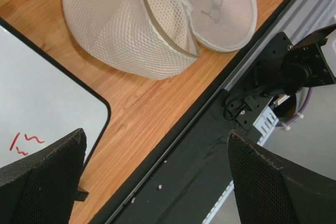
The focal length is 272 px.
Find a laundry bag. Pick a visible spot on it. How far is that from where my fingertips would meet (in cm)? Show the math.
Where the fingertips would meet: pixel (156, 135), depth ~ 14.9 cm
Laundry bag: pixel (124, 17), depth ~ 29.8 cm
Forward = object depth - fingertip depth = 29.8 - 14.9 = 14.9 cm
Right of the fingertips ~ -3.5 cm
Down from the fingertips ~ -11.1 cm
Distance = sqrt(forward**2 + right**2 + down**2) = sqrt(14.9**2 + (-3.5)**2 + (-11.1)**2) = 18.9 cm
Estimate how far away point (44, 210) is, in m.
0.095
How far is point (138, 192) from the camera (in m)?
0.393
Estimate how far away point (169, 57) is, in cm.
31.3
